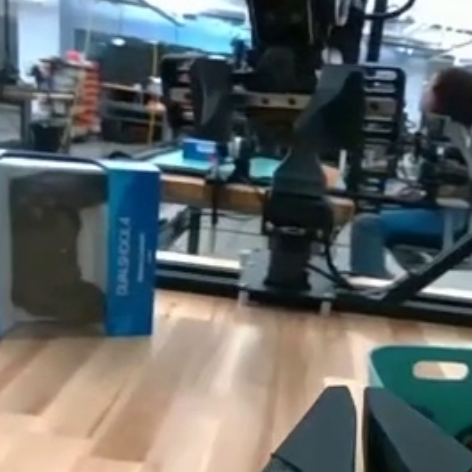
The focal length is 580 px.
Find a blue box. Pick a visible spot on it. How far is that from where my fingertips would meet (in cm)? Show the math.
Where the fingertips would meet: at (372, 416), depth ≈ 11.0 cm
Blue box: at (52, 214), depth ≈ 52.7 cm
Ahead = object depth - fingertip depth = 52.7 - 11.0 = 41.7 cm
Right of the fingertips ≈ -25.5 cm
Down from the fingertips ≈ -11.2 cm
Straight-line distance = √(ahead² + right² + down²) = √(41.7² + (-25.5)² + (-11.2)²) = 50.1 cm
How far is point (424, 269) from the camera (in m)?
0.727
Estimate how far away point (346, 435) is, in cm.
8.3
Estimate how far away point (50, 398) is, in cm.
45.5
